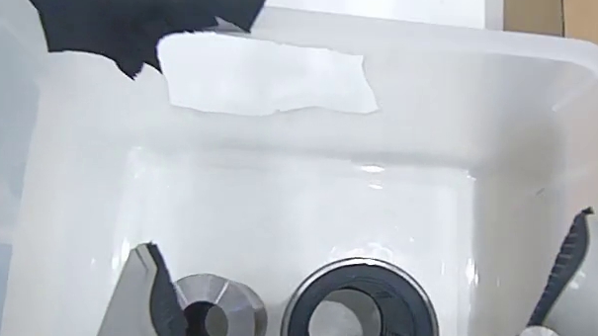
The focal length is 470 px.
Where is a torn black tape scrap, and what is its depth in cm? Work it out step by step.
Pixel: (117, 19)
Edge pixels: (42, 21), (252, 25)
Span in the image = √((252 − 42)² + (25 − 21)²) = 210 px
Physical span ≈ 6.1 cm
Depth = focal length × physical span ÷ span in the image = 470 × 6.1 ÷ 210 = 13.7 cm
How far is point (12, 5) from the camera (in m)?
0.126
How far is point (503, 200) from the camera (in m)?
0.217
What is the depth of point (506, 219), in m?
0.213
